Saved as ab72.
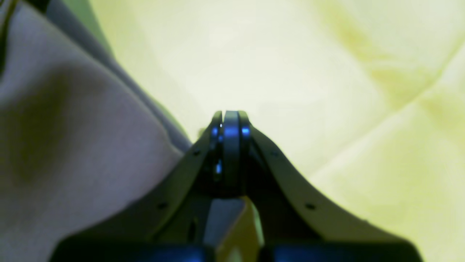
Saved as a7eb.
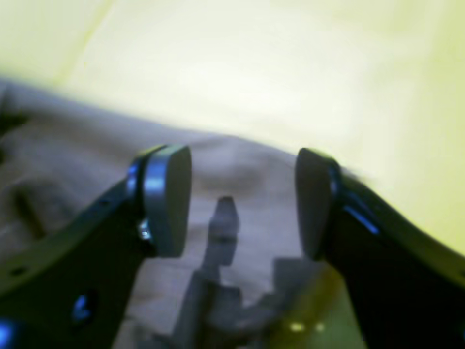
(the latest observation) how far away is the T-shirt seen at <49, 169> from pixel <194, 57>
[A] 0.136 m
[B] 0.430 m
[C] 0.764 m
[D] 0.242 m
A
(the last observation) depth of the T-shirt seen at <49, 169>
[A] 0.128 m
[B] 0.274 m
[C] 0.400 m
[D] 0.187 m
D
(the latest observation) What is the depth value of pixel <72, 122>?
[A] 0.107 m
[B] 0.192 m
B
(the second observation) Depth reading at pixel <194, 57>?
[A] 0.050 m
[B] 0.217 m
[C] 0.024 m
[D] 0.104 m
B
